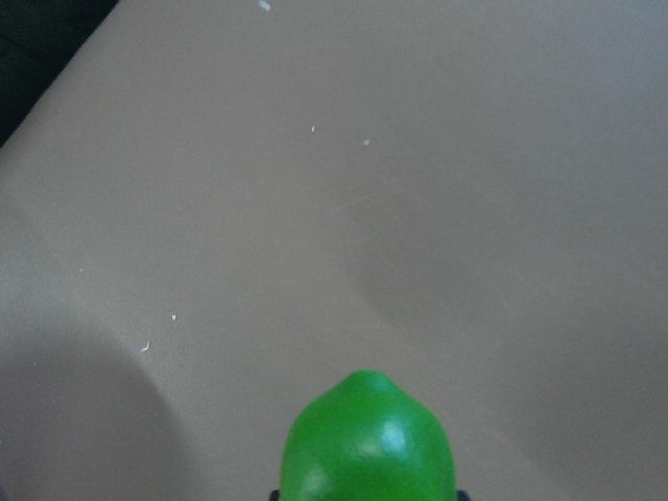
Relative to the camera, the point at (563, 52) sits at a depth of 8 in.
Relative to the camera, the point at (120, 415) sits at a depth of 10 in.
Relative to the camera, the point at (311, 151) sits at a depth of 10 in.
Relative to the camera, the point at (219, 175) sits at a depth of 10 in.
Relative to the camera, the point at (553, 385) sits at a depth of 8 in.
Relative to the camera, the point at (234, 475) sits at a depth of 9 in.
